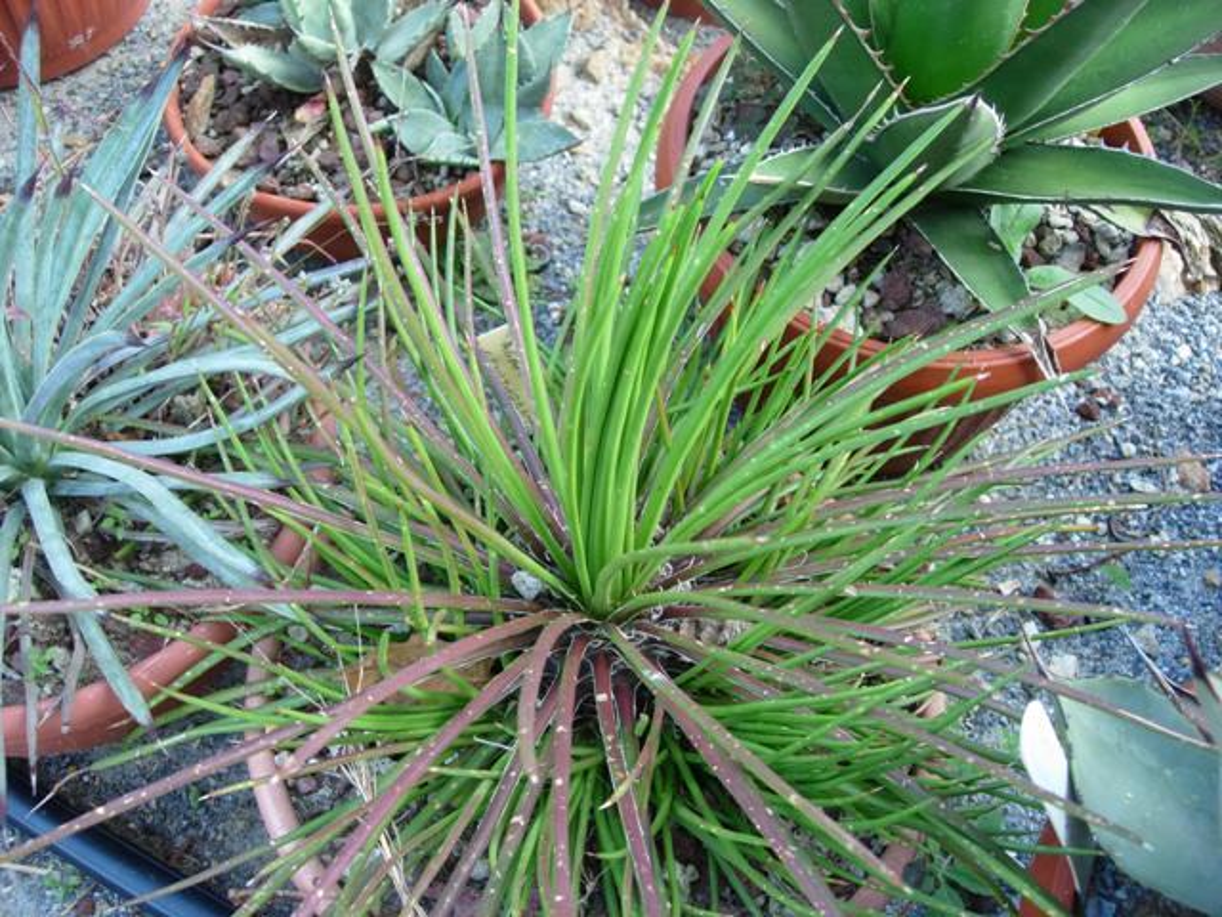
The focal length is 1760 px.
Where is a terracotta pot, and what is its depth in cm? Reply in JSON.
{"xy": [961, 362], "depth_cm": 112.0}
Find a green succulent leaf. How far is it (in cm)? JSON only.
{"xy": [949, 142], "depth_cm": 107.3}
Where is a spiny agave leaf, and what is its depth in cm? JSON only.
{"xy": [81, 591], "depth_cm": 99.9}
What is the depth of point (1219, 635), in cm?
126.5
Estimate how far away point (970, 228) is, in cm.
114.2
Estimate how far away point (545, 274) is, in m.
1.419
